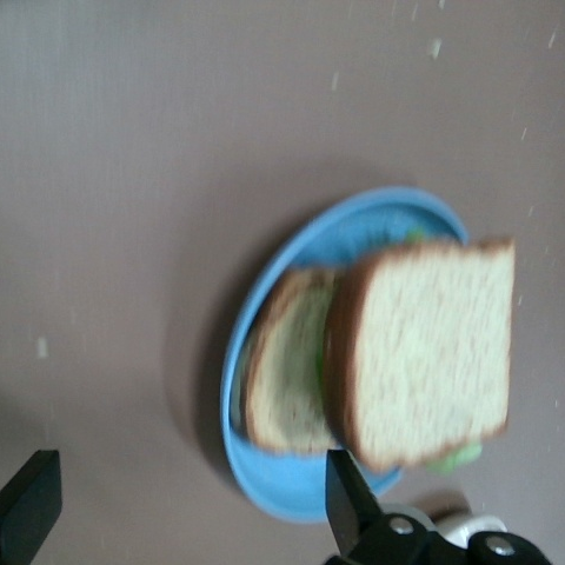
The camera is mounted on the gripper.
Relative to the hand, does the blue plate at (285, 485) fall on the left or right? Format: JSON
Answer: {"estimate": "right"}
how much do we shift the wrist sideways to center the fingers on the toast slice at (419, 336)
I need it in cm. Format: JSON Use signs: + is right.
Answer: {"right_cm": 10.8}
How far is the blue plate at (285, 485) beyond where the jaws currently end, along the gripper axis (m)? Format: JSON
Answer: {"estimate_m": 0.095}
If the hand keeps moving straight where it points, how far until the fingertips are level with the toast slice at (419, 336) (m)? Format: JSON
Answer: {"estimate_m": 0.064}
